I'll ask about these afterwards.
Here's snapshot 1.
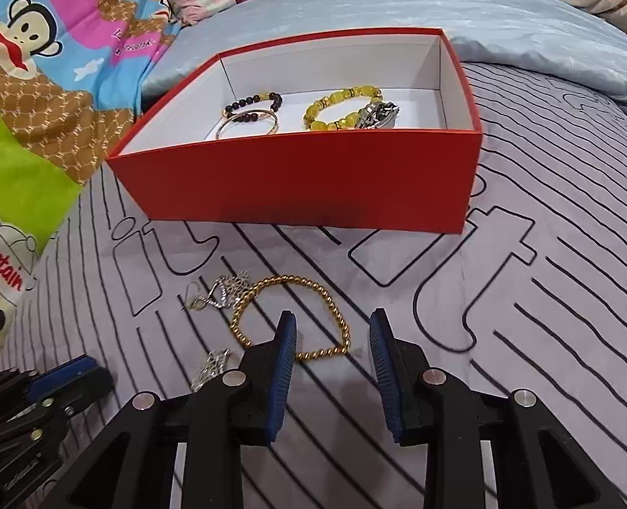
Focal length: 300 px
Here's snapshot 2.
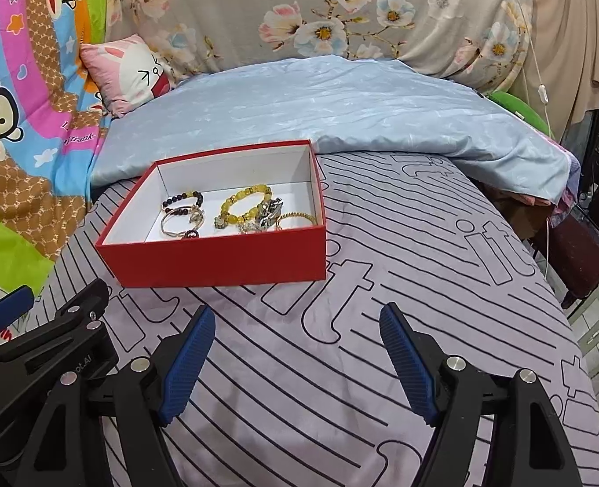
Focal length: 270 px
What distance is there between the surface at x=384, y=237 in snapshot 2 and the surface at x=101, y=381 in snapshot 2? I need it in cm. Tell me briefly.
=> The distance is about 28.6 cm.
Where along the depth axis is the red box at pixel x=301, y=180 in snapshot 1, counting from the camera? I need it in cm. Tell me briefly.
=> 15.0 cm, roughly.
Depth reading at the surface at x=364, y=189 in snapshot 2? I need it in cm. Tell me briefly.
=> It's about 36.4 cm away.
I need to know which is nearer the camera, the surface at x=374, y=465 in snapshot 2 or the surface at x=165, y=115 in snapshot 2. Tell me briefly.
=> the surface at x=374, y=465 in snapshot 2
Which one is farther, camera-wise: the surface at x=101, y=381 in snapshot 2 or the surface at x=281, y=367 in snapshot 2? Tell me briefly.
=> The surface at x=281, y=367 in snapshot 2, I'd say.
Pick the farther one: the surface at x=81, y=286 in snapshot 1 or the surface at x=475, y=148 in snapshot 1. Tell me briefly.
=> The surface at x=81, y=286 in snapshot 1 is the farther one.
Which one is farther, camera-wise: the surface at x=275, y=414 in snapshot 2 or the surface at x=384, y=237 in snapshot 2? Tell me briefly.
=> The surface at x=384, y=237 in snapshot 2 is further.
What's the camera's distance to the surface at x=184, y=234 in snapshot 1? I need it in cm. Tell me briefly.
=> The surface at x=184, y=234 in snapshot 1 sits about 20.4 cm away.
